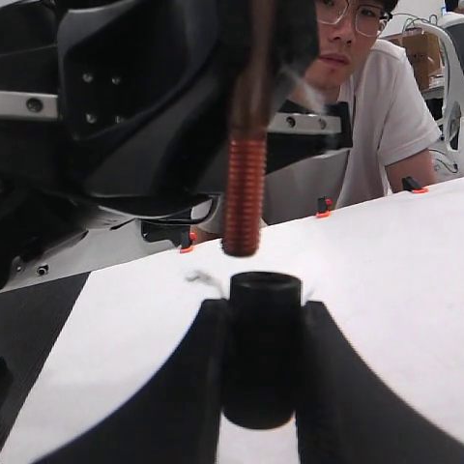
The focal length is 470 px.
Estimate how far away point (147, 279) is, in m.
0.566
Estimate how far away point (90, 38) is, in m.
0.131
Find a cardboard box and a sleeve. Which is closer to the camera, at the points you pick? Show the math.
Cardboard box: at (420, 45), depth ≈ 217.0 cm
Sleeve: at (410, 130), depth ≈ 73.4 cm
Comparison: 73.4 < 217.0
Answer: sleeve
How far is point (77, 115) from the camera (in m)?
0.131
